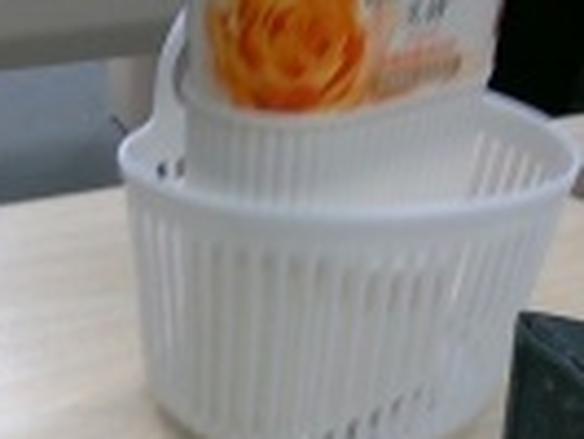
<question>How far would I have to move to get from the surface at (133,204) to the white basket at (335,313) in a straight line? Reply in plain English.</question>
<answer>Just about 6.8 cm.</answer>
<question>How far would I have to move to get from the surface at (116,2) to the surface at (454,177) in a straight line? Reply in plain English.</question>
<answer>Just about 143.6 cm.</answer>
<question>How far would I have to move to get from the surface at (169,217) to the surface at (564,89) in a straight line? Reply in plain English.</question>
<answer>Just about 143.3 cm.</answer>
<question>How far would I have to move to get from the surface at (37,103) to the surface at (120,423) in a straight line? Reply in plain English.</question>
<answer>Just about 214.3 cm.</answer>
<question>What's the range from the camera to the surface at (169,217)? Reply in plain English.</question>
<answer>The camera is 27.1 cm from the surface at (169,217).</answer>
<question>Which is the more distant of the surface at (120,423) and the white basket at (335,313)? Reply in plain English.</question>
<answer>It's the surface at (120,423).</answer>
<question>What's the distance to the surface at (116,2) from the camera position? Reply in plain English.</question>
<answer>Roughly 164.2 cm from the viewpoint.</answer>
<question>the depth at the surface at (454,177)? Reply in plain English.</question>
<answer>That's 29.6 cm.</answer>
